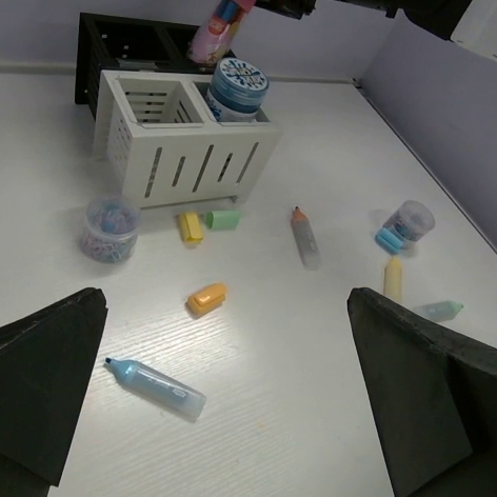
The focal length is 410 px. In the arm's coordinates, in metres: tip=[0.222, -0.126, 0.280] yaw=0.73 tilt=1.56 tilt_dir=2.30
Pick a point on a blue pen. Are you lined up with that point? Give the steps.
Blue pen: pixel (135, 375)
Spot straight below the gripper: (126, 457)
Gap right in the image ≈ -0.005 m (as if seen from straight overhead; perspective puts the point's pixel right of the landing spot)
Gap up in the image ≈ 0.068 m
Image right, in the arm's axes = (cos(yaw), sin(yaw)) = (cos(0.73), sin(0.73)) = (0.745, 0.667)
Image up, in the arm's axes = (-sin(yaw), cos(yaw)) = (-0.667, 0.745)
Move = gap right × image right + gap up × image up = -0.005 × (0.745, 0.667) + 0.068 × (-0.667, 0.745) = (-0.049, 0.047) m
Goal = tip + move = (0.222, -0.126) + (-0.049, 0.047) = (0.173, -0.079) m
Length of the move = √((-0.049)² + 0.047²) = 0.068 m
Lined up (within 0.02 m)? 0.068 ≥ 0.02, so no
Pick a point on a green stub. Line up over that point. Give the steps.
Green stub: pixel (219, 220)
Spot straight below the gripper: (126, 457)
Gap right in the image ≈ 0.067 m
Gap up in the image ≈ 0.279 m
Image right, in the arm's axes = (cos(yaw), sin(yaw)) = (cos(0.73), sin(0.73)) = (0.745, 0.667)
Image up, in the arm's axes = (-sin(yaw), cos(yaw)) = (-0.667, 0.745)
Move = gap right × image right + gap up × image up = 0.067 × (0.745, 0.667) + 0.279 × (-0.667, 0.745) = (-0.136, 0.253) m
Goal = tip + move = (0.222, -0.126) + (-0.136, 0.253) = (0.086, 0.127) m
Length of the move = √((-0.136)² + 0.253²) = 0.287 m
Lined up already (within 0.02 m)? 0.287 ≥ 0.02, so no
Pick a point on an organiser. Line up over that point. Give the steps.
Organiser: pixel (170, 154)
Spot straight below the gripper: (126, 457)
Gap right in the image ≈ -0.016 m (as if seen from straight overhead; perspective puts the point's pixel right of the landing spot)
Gap up in the image ≈ 0.272 m
Image right, in the arm's axes = (cos(yaw), sin(yaw)) = (cos(0.73), sin(0.73)) = (0.745, 0.667)
Image up, in the arm's axes = (-sin(yaw), cos(yaw)) = (-0.667, 0.745)
Move = gap right × image right + gap up × image up = -0.016 × (0.745, 0.667) + 0.272 × (-0.667, 0.745) = (-0.193, 0.192) m
Goal = tip + move = (0.222, -0.126) + (-0.193, 0.192) = (0.029, 0.066) m
Length of the move = √((-0.193)² + 0.192²) = 0.272 m
Lined up already (within 0.02 m)? 0.272 ≥ 0.02, so no
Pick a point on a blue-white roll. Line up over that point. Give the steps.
Blue-white roll: pixel (240, 85)
Spot straight below the gripper: (126, 457)
Gap right in the image ≈ 0.042 m
Gap up in the image ≈ 0.339 m
Image right, in the arm's axes = (cos(yaw), sin(yaw)) = (cos(0.73), sin(0.73)) = (0.745, 0.667)
Image up, in the arm's axes = (-sin(yaw), cos(yaw)) = (-0.667, 0.745)
Move = gap right × image right + gap up × image up = 0.042 × (0.745, 0.667) + 0.339 × (-0.667, 0.745) = (-0.195, 0.281) m
Goal = tip + move = (0.222, -0.126) + (-0.195, 0.281) = (0.027, 0.155) m
Length of the move = √((-0.195)² + 0.281²) = 0.342 m
Lined up already (within 0.02 m)? 0.342 ≥ 0.02, so no
